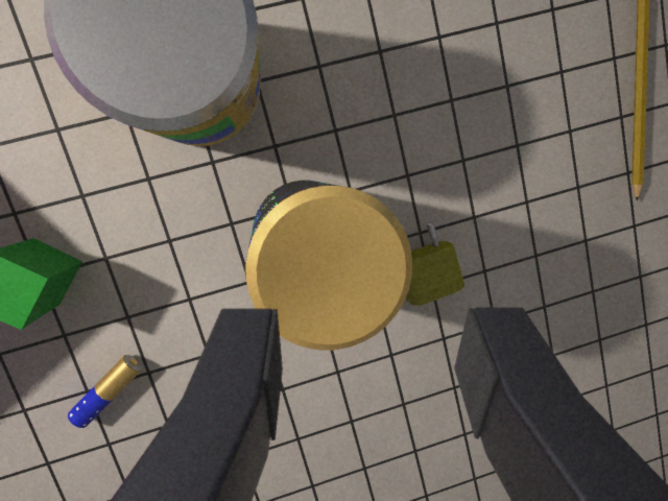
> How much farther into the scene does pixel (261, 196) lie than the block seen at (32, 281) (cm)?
5.5 cm
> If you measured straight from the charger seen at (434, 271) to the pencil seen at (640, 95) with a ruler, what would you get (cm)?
18.7 cm
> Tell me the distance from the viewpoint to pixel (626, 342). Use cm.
34.4 cm
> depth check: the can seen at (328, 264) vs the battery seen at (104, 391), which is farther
the battery
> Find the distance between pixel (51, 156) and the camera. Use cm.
26.2 cm
